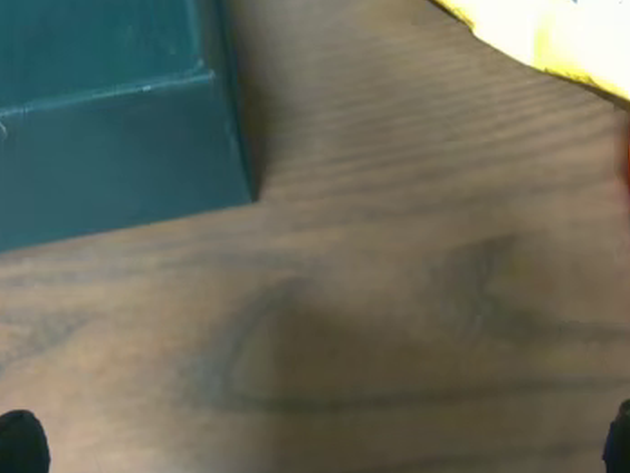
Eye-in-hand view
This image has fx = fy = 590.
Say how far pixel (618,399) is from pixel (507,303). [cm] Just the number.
4.7
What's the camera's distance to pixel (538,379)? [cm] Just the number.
19.7
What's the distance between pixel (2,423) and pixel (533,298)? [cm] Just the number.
17.4
